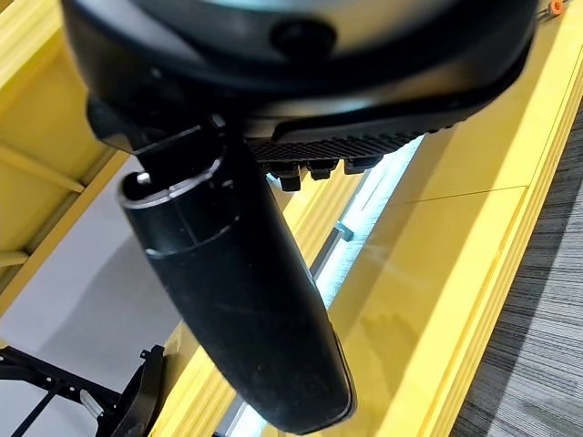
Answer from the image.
[INFO] distant one of the surface at 376,259, the surface at 252,143: surface at 376,259
[INFO] straight-line distance the surface at 123,106 to the surface at 362,411 (millimetres): 682
[INFO] the surface at 419,311 z distance from camera (millimetres): 593
